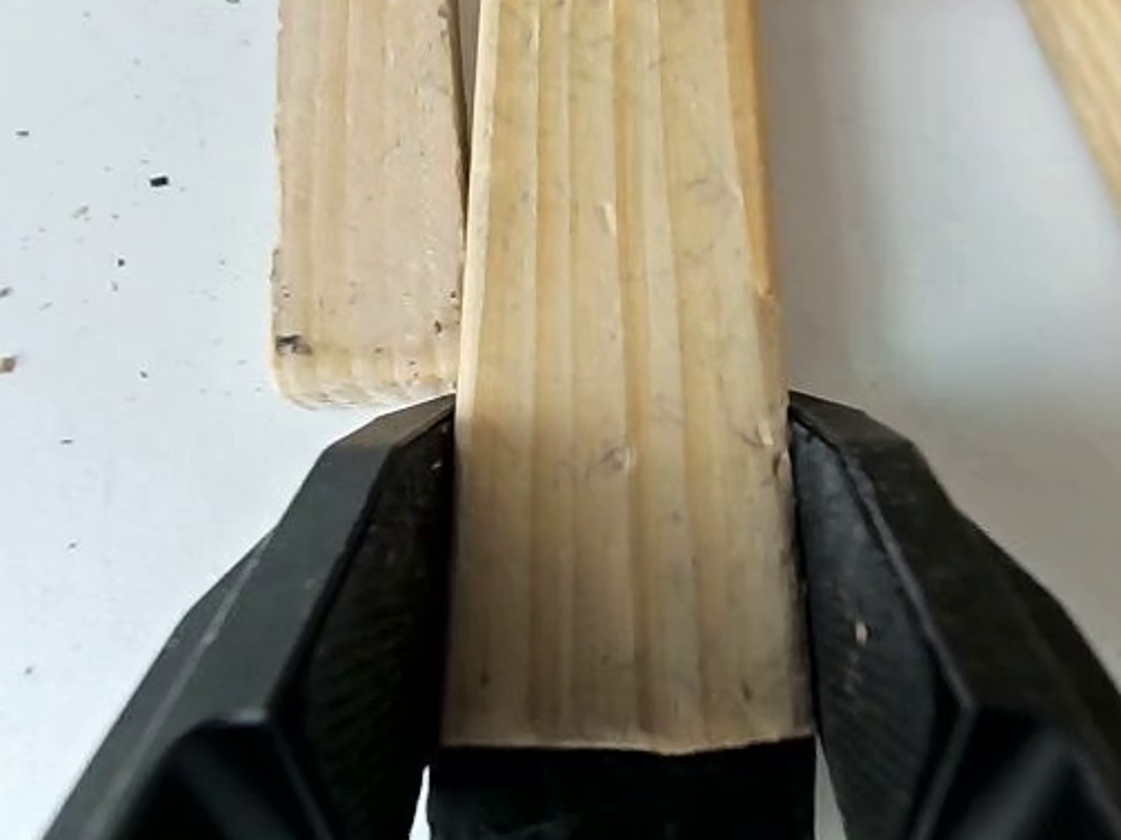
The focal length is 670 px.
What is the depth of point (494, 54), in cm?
9.9
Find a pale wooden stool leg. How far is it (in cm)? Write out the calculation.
Position in the image: (614, 345)
Edges: (465, 273), (772, 273)
Size in pixels = 772 - 465 = 307 px
Actual size ≈ 4.0 cm
Depth = focal length * actual size / size in pixels = 670 * 4.0 / 307 = 8.7 cm
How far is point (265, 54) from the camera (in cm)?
12.4
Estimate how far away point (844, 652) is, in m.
0.07
